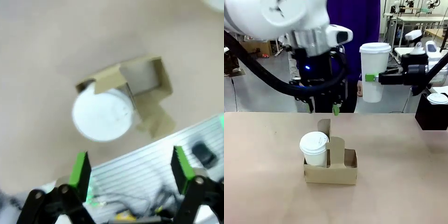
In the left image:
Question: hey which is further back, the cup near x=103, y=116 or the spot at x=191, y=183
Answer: the cup near x=103, y=116

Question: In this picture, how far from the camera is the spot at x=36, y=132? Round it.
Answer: 45cm

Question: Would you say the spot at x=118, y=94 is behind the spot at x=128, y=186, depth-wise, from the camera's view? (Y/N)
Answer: N

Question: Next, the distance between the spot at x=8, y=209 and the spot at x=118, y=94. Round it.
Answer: 224cm

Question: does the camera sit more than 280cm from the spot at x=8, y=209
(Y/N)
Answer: N

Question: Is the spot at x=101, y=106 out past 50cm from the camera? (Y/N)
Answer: N

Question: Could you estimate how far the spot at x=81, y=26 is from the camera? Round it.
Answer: 36cm

